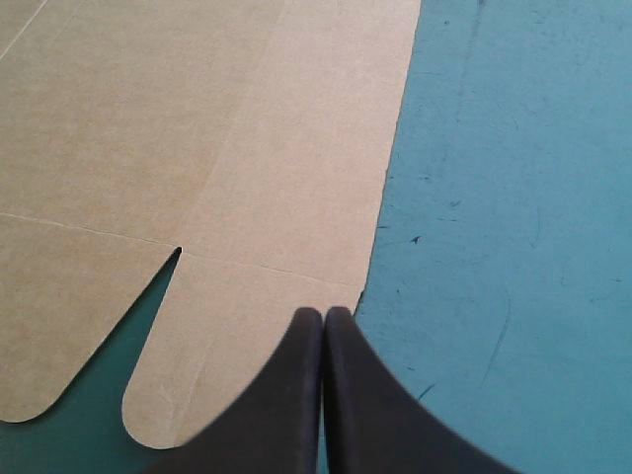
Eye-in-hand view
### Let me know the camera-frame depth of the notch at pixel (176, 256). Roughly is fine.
26 cm

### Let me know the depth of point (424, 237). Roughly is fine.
27 cm

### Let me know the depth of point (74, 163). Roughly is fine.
29 cm

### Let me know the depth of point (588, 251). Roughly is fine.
26 cm

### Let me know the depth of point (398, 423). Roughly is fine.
7 cm

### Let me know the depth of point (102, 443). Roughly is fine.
22 cm

